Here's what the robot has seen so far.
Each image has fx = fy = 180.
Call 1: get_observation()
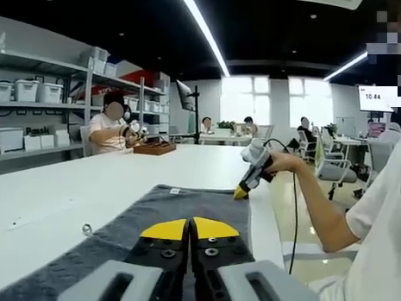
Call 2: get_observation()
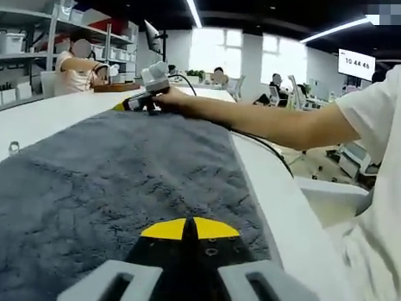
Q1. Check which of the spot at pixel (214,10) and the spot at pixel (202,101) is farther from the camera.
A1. the spot at pixel (214,10)

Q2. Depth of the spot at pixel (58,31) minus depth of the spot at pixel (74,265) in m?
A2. 1.8 meters

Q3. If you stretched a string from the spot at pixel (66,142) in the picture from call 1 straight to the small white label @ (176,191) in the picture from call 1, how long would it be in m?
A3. 2.5 meters

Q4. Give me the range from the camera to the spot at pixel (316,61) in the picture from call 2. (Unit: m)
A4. 4.7 meters

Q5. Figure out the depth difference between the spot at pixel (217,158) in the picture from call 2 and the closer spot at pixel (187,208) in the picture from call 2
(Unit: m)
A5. 0.1 meters

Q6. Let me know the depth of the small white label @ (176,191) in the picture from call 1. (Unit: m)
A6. 0.6 meters

